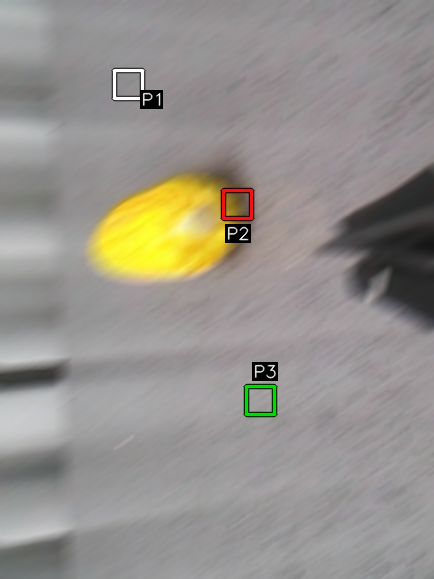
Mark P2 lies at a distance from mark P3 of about 10 centimeters.
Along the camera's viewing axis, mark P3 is 37 centimeters out.
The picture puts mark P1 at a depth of 53 centimeters.
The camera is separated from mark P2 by 38 centimeters.
